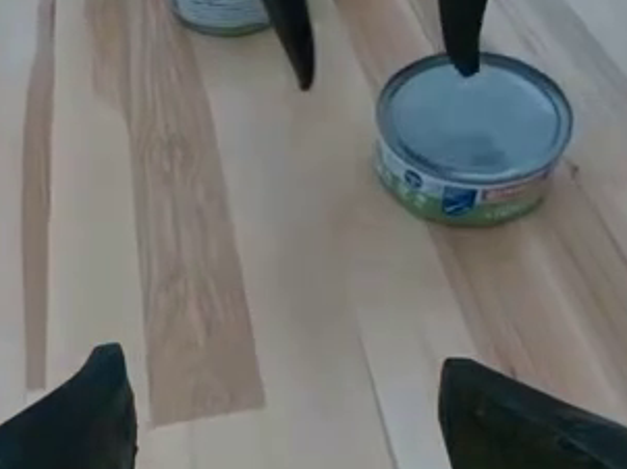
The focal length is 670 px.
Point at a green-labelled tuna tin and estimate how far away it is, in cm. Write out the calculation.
Location: (474, 129)
Edge pixels: (380, 140), (567, 140)
Size in the image = 567 − 380 = 187 px
Actual size ≈ 7.9 cm
Depth = focal length × actual size / size in the image = 670 × 7.9 / 187 = 28.3 cm
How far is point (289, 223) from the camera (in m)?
0.322
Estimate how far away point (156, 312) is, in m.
0.301
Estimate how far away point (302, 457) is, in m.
0.254
